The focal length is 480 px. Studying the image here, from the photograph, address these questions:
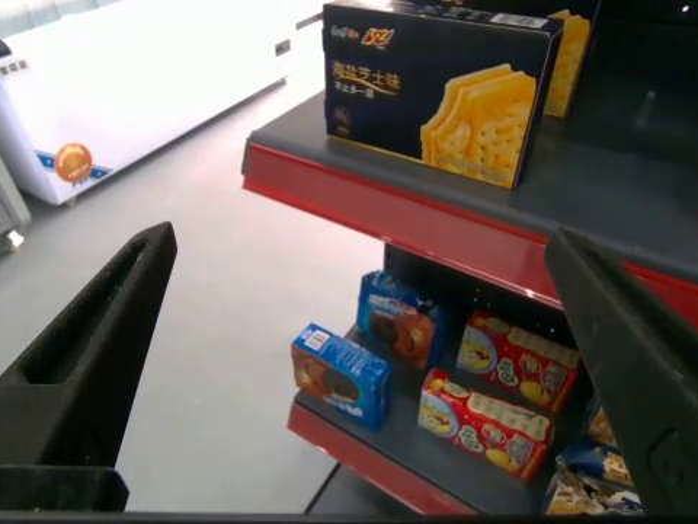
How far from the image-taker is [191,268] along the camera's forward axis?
1.497m

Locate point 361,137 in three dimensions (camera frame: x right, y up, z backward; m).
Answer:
(0.009, 0.096, -0.371)

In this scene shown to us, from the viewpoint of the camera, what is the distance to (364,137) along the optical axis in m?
0.369

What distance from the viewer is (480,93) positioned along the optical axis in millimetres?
302

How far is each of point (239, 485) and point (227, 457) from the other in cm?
7.0

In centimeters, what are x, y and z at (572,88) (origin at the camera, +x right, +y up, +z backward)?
(18.1, 14.1, -39.7)

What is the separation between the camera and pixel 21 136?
155.7 cm

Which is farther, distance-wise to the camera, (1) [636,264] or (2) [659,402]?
(1) [636,264]

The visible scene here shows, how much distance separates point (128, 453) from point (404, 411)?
74.5 cm

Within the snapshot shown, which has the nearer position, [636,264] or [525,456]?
[636,264]

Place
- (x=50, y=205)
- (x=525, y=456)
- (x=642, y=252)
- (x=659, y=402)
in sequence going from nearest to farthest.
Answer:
1. (x=659, y=402)
2. (x=642, y=252)
3. (x=525, y=456)
4. (x=50, y=205)

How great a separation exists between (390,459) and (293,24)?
2523 mm

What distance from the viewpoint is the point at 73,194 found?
1.753 meters

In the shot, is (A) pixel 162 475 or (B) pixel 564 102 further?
(A) pixel 162 475

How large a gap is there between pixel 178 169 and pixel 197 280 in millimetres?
701

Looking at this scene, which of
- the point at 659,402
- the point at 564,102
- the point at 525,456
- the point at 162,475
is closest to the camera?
the point at 659,402

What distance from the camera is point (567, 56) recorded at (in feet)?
1.259

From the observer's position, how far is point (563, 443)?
59.0 cm

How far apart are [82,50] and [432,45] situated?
178.1 centimetres

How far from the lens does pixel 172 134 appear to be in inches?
81.96

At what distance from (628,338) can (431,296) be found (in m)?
0.602

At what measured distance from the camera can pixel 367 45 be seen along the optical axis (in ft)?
1.067

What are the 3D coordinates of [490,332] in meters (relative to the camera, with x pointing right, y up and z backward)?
(0.189, -0.094, -0.645)
